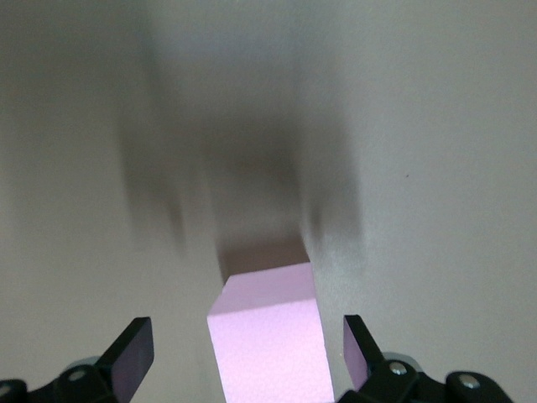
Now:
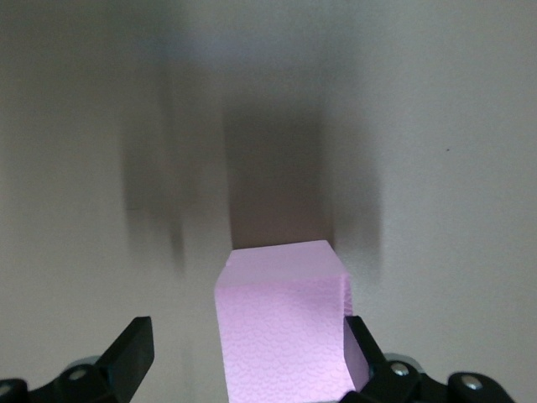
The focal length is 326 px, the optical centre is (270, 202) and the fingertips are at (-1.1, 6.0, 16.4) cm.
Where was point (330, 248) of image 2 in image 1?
[307, 272]
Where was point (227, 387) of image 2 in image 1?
[225, 396]
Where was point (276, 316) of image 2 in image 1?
[259, 337]
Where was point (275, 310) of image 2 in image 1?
[257, 332]
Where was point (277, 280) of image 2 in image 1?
[258, 307]
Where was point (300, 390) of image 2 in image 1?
[285, 397]
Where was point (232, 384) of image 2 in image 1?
[228, 393]
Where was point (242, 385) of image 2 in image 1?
[237, 394]
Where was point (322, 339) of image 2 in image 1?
[299, 354]
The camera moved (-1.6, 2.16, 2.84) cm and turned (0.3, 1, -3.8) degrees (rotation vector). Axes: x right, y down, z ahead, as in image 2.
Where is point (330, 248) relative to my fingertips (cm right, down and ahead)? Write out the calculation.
Match in image 1: (307, 272)
Lens distortion: small
Corrected for the turn = (307, 272) rotated by (-0.3, -1, 3.8) degrees = (297, 276)
Shift in x = 297 − 330 = -33 px
Pixels from centre = 297 − 270 = 27 px
Depth = (focal length × move right − pixels from centre × move ahead) ÷ shift = (326 × (-1.6) − 27 × 2.84) ÷ (-33) = (-521.6 − 76.68) ÷ (-33) = -598.28 ÷ (-33) = 18.1 cm
Right of the camera = (x − centre x) × depth ÷ focal length = (330 − 270) × 18.1 ÷ 326 = 3.3 cm
Down from the camera = (y − centre y) × depth ÷ focal length = (248 − 202) × 18.1 ÷ 326 = 2.6 cm
From the fingertips = (right, down, depth) − fingertips = (3.3, 2.6, 18.1) − (-1.1, 6.0, 16.4) = (4.4, -3.4, 1.7) cm
Between the fingers? no
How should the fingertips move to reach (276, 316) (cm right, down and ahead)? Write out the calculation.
Match in image 1: (259, 337)
Lens distortion: small
Corrected for the turn = (259, 337) rotated by (-0.3, -1, 3.8) degrees = (244, 338)
Shift in x = 244 − 276 = -32 px
Pixels from centre = 244 − 270 = -26 px
Depth = (focal length × move right − pixels from centre × move ahead) ÷ shift = (326 × (-1.6) − (-26) × 2.84) ÷ (-32) = (-521.6 − (-73.84)) ÷ (-32) = -447.76 ÷ (-32) = 14.0 cm
Right of the camera = (x − centre x) × depth ÷ focal length = (276 − 270) × 14.0 ÷ 326 = 0.3 cm
Down from the camera = (y − centre y) × depth ÷ focal length = (316 − 202) × 14.0 ÷ 326 = 4.9 cm
From the fingertips = (right, down, depth) − fingertips = (0.3, 4.9, 14.0) − (-1.1, 6.0, 16.4) = (1.4, -1.1, -2.4) cm
Between the fingers? maybe
